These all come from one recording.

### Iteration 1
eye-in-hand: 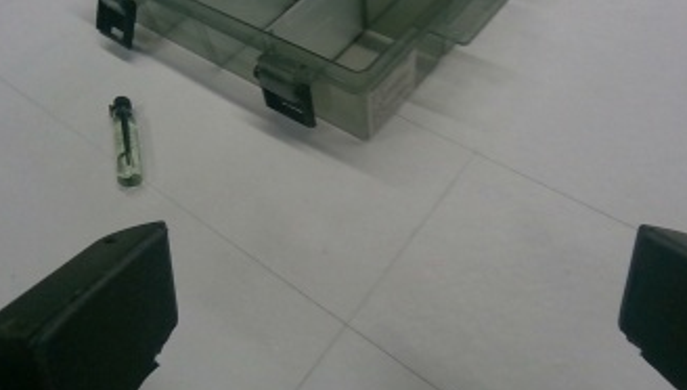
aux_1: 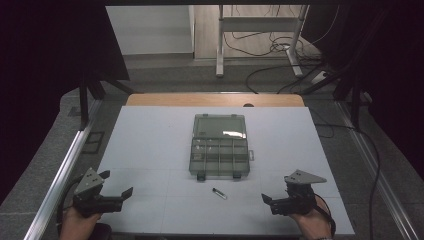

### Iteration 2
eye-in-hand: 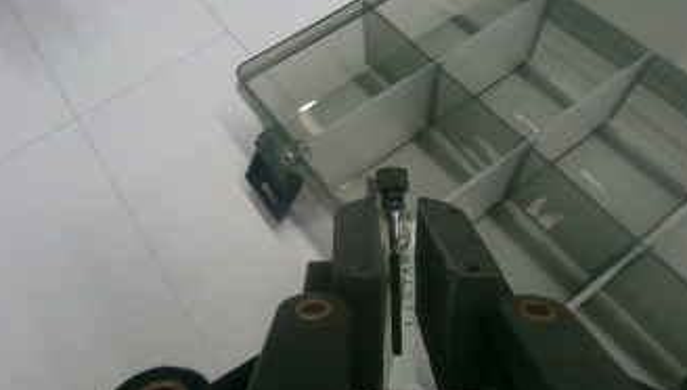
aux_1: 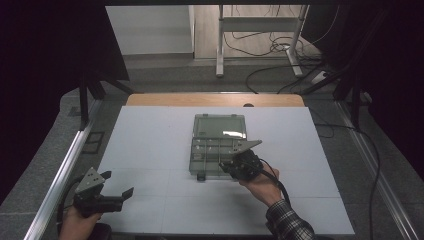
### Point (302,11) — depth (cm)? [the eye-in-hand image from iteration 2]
26.0 centimeters from the camera.

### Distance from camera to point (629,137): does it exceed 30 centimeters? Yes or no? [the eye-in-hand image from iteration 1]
no

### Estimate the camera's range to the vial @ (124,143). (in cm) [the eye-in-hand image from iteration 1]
Depth: 21.0 centimeters.

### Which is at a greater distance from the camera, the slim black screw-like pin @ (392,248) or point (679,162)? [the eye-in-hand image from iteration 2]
Farther: point (679,162)

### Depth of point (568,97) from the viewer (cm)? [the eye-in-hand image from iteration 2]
It's 21.2 centimeters away.

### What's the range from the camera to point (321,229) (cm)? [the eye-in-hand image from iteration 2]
19.3 centimeters.

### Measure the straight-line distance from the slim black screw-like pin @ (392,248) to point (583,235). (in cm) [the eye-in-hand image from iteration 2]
approx 10.2 centimeters

